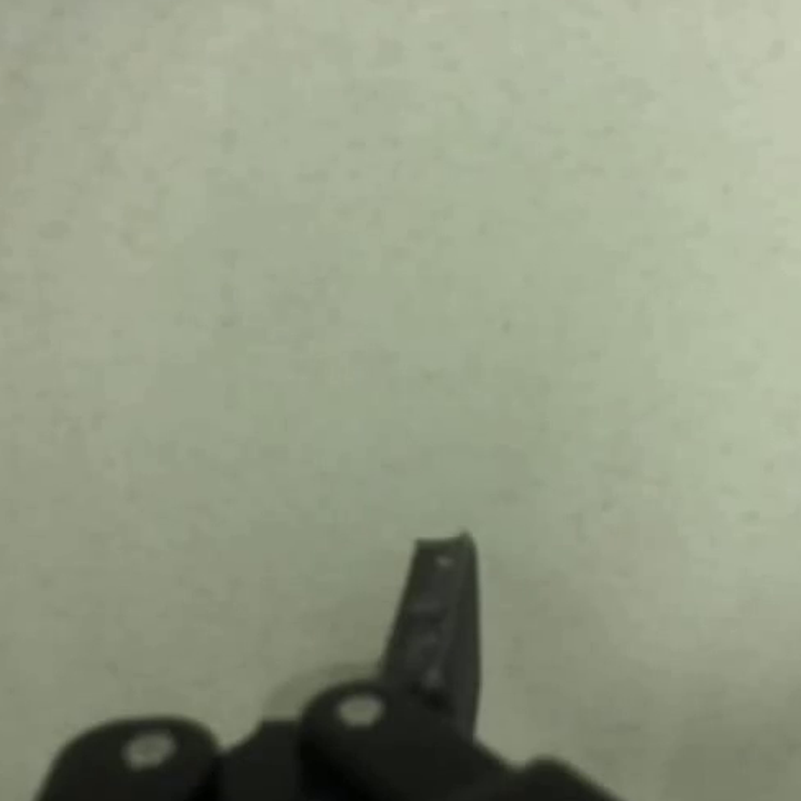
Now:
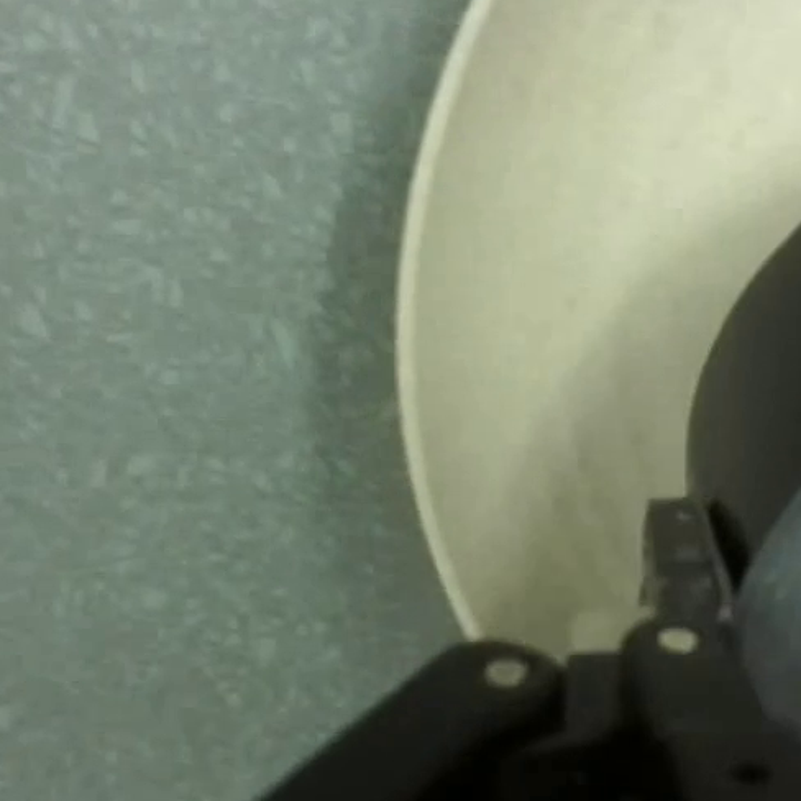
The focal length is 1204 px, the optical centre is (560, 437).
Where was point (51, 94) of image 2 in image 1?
out of view
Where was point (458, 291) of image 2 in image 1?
out of view
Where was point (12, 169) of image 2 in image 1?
out of view
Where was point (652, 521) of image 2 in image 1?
on the gripper
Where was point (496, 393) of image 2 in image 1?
out of view
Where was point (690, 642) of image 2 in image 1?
on the gripper
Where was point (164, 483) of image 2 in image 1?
out of view
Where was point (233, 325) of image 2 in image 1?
out of view
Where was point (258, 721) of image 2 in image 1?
out of view
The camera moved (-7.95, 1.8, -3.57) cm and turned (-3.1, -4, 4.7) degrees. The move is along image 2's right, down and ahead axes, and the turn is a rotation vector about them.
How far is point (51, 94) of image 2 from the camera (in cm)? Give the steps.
In image 1: out of view, so can't triangulate
Depth by eye ≈ 21.9 cm
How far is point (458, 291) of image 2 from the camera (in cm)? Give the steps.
In image 1: out of view, so can't triangulate
Depth by eye ≈ 20.0 cm
